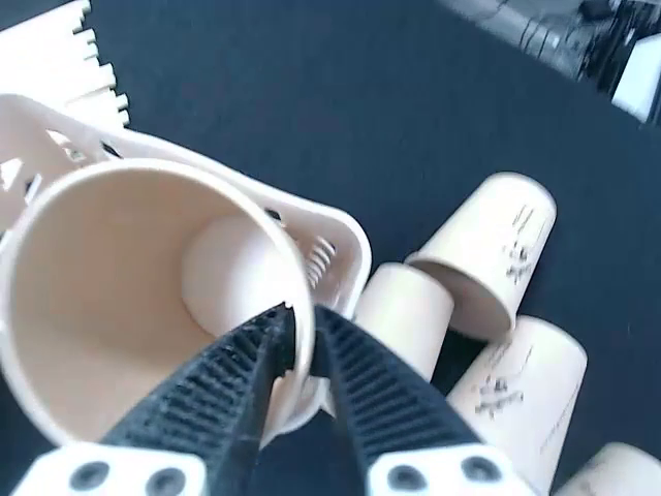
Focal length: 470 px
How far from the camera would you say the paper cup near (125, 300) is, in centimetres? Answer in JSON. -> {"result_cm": 16.9}
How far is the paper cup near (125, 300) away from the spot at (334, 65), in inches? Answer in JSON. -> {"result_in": 10.0}
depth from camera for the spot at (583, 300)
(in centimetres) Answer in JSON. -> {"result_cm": 33.4}
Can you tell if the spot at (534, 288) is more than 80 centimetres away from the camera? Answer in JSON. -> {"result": false}
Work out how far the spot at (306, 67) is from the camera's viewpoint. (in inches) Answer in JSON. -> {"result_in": 13.9}
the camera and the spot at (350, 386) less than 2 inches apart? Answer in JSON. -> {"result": false}
